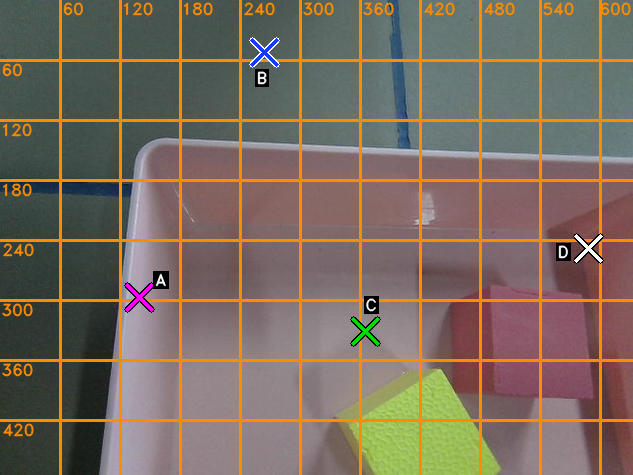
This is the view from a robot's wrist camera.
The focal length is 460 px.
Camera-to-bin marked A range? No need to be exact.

24 centimetres.

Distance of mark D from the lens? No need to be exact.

36 centimetres.

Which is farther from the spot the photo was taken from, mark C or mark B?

Mark B.

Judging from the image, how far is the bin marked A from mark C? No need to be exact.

16 centimetres.

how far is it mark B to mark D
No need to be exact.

31 centimetres.

